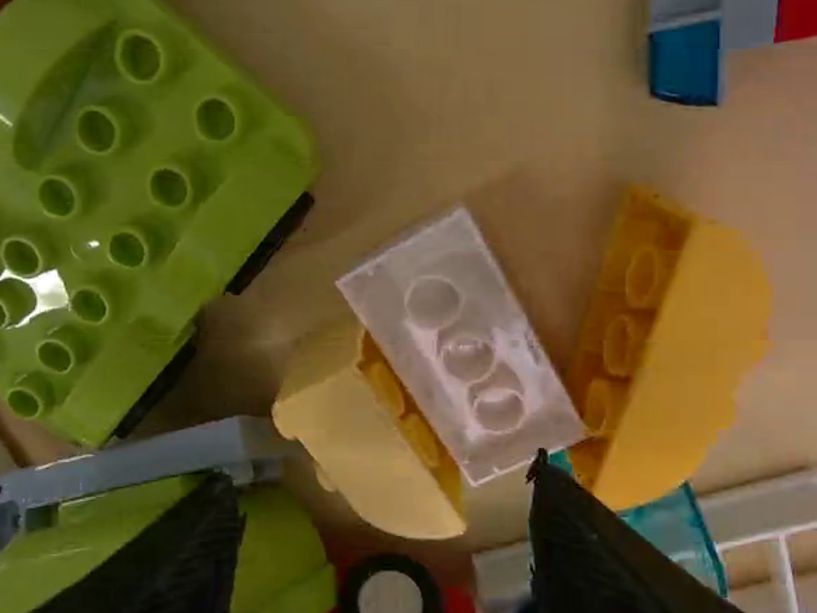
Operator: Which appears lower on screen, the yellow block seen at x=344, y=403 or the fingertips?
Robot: In the frame, the fingertips appear lower than the yellow block seen at x=344, y=403.
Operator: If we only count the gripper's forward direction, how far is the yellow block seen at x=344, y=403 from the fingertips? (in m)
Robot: 0.02 m along the approach axis.
